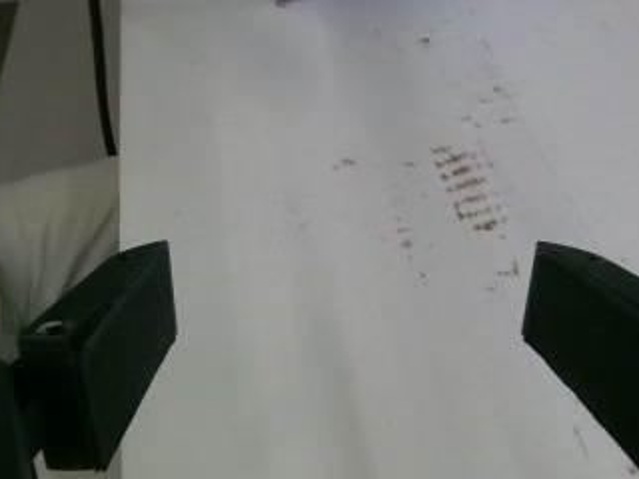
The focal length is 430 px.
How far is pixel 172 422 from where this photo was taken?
230 millimetres

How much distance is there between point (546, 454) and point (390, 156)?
0.199m

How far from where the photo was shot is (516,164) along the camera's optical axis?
0.303 meters

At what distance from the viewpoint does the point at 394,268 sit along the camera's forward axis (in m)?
0.269

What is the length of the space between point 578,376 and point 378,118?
0.267 m

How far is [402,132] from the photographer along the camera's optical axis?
31.8 centimetres

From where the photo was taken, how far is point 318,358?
0.244m

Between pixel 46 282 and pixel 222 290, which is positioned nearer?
pixel 222 290

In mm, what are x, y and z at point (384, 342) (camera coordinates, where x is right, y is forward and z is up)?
(37, 248, -59)

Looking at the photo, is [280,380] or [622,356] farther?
[280,380]

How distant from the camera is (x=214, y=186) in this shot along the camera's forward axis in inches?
11.81

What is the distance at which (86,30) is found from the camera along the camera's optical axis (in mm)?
1295

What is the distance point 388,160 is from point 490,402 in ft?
0.546

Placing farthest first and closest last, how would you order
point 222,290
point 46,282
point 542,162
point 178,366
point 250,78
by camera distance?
point 46,282, point 250,78, point 542,162, point 222,290, point 178,366

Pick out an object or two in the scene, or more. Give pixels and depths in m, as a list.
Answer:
- sheet (466,188): 0.295 m

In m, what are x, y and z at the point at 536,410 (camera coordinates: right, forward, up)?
(0.114, 0.229, -0.090)

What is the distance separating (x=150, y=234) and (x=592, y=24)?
395 millimetres

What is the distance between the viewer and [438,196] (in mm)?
292
